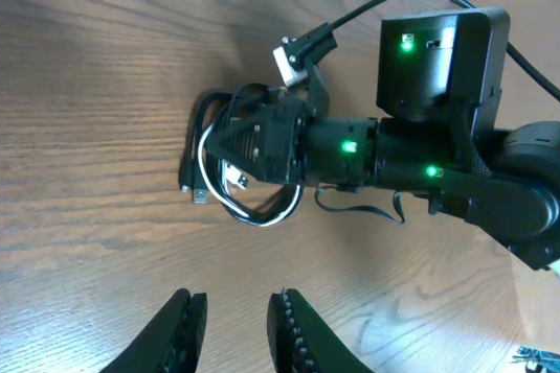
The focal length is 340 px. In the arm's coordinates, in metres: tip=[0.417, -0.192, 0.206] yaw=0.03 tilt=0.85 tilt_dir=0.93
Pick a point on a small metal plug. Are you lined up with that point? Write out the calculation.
Small metal plug: pixel (201, 195)
Going straight down, the gripper lands at: (78, 268)
Gap right in the picture ~ 0.105 m
Gap up in the picture ~ 0.068 m
Picture right, in the arm's axes = (cos(yaw), sin(yaw)) = (cos(0.03), sin(0.03)) = (1.000, 0.030)
Picture up, in the arm's axes = (-sin(yaw), cos(yaw)) = (-0.030, 1.000)
Move = gap right * picture right + gap up * picture up = 0.105 * (1.000, 0.030) + 0.068 * (-0.030, 1.000) = (0.103, 0.071) m
Goal = tip + move = (0.417, -0.192) + (0.103, 0.071) = (0.520, -0.121) m
Length of the move = sqrt(0.103**2 + 0.071**2) = 0.125 m
Lined up (within 0.02 m)? 0.125 >= 0.02, so no
